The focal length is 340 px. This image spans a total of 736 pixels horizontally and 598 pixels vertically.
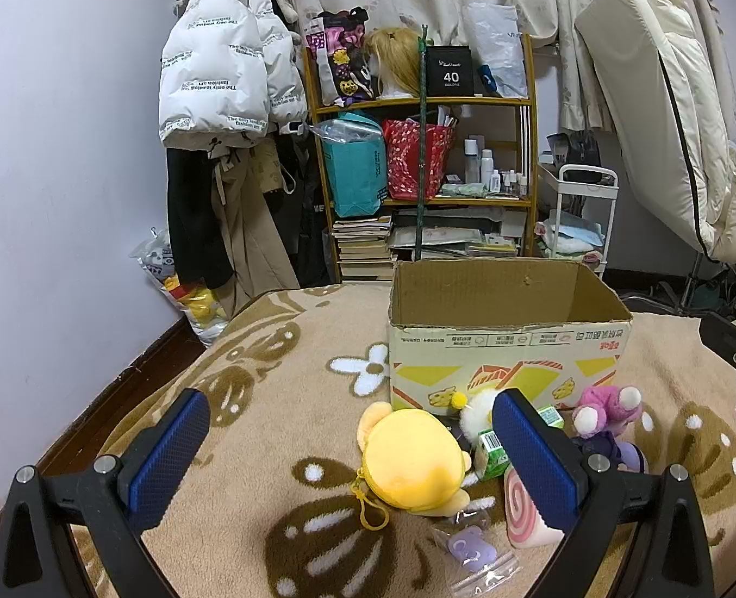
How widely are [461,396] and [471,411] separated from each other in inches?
0.73

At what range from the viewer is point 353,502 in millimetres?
250

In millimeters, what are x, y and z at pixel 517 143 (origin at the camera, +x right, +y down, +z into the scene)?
(555, -565, 1053)

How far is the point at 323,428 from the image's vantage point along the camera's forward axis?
0.322m

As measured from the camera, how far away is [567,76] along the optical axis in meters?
0.819

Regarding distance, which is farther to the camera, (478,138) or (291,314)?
(478,138)

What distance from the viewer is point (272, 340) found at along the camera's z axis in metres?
0.463

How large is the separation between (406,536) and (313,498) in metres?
0.089

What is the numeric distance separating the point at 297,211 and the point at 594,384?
1.103 m

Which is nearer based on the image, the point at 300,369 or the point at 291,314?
the point at 300,369

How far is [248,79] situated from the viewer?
65.2cm

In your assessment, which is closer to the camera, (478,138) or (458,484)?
(458,484)

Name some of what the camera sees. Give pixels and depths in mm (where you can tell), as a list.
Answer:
- open cardboard box (509, 341): 265 mm
- yellow plush (413, 462): 234 mm
- pink roll-shaped cushion (522, 512): 206 mm
- white puffer jacket (225, 86): 625 mm
- beige patterned blanket (301, 374): 399 mm
- wall (30, 212)

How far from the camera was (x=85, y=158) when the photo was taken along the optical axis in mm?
702

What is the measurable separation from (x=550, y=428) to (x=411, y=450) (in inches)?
7.12

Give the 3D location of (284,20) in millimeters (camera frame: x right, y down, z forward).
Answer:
(-286, -1004, 870)

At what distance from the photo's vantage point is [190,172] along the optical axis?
0.852m

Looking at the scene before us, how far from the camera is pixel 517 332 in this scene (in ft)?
0.854
